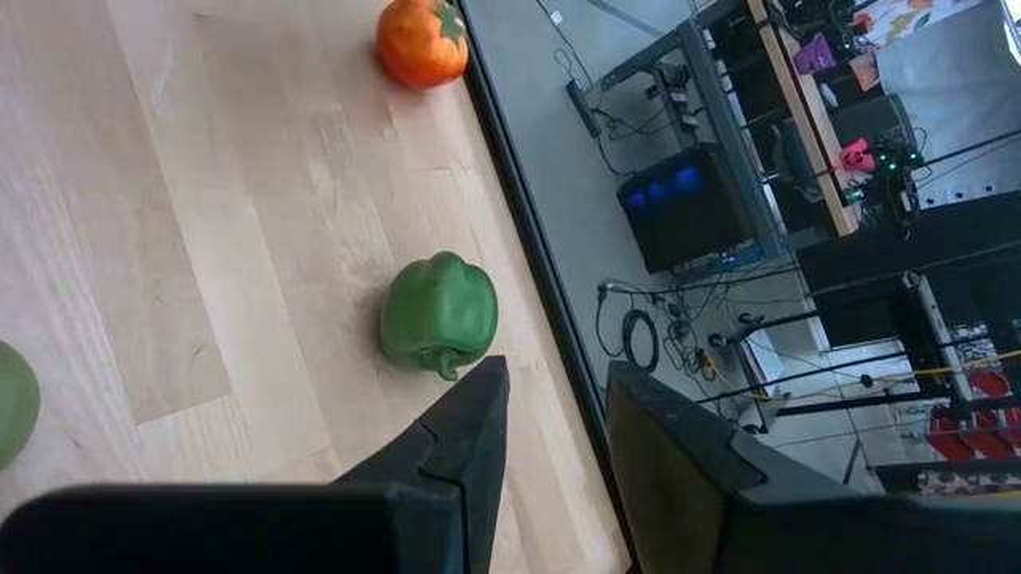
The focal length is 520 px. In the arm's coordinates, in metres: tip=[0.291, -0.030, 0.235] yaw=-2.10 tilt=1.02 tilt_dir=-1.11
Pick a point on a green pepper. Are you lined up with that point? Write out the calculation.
Green pepper: at (437, 326)
Spot straight below the gripper: (224, 467)
Error right in the image ≈ 0.094 m
Error up in the image ≈ 0.091 m
Image right, in the arm's axes = (cos(yaw), sin(yaw)) = (cos(-2.10), sin(-2.10)) = (-0.505, -0.863)
Image up, in the arm's axes = (-sin(yaw), cos(yaw)) = (0.863, -0.505)
Move = error right × image right + error up × image up = 0.094 × (-0.505, -0.863) + 0.091 × (0.863, -0.505) = (0.031, -0.127) m
Goal = tip + move = (0.291, -0.030) + (0.031, -0.127) = (0.322, -0.157) m
Length of the move = √(0.031² + (-0.127)²) = 0.131 m
Lined up (within 0.02 m)? 0.131 ≥ 0.02, so no
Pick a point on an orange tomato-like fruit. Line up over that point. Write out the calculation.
Orange tomato-like fruit: at (420, 31)
Spot straight below the gripper: (224, 467)
Error right in the image ≈ 0.060 m
Error up in the image ≈ 0.345 m
Image right, in the arm's axes = (cos(yaw), sin(yaw)) = (cos(-2.10), sin(-2.10)) = (-0.505, -0.863)
Image up, in the arm's axes = (-sin(yaw), cos(yaw)) = (0.863, -0.505)
Move = error right × image right + error up × image up = 0.060 × (-0.505, -0.863) + 0.345 × (0.863, -0.505) = (0.267, -0.226) m
Goal = tip + move = (0.291, -0.030) + (0.267, -0.226) = (0.558, -0.256) m
Length of the move = √(0.267² + (-0.226)²) = 0.350 m
Lined up already (within 0.02 m)? 0.350 ≥ 0.02, so no
